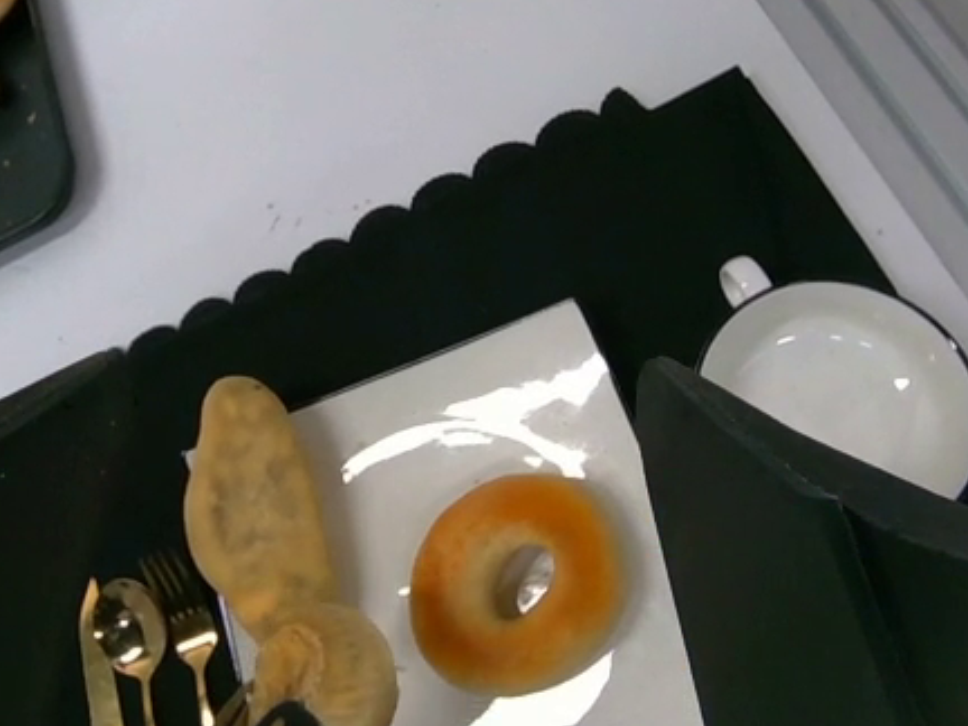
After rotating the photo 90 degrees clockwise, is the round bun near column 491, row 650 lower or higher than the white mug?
Higher.
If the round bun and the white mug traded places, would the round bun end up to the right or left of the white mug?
Right.
